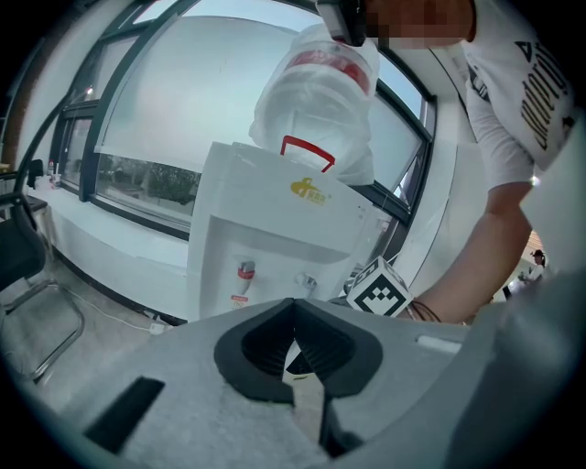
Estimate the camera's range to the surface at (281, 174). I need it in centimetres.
17.8 cm
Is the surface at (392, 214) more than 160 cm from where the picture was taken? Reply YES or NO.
NO
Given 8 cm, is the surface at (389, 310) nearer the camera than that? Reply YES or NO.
NO
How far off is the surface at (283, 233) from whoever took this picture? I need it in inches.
7.9 in
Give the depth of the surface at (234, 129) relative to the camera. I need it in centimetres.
63.8 cm
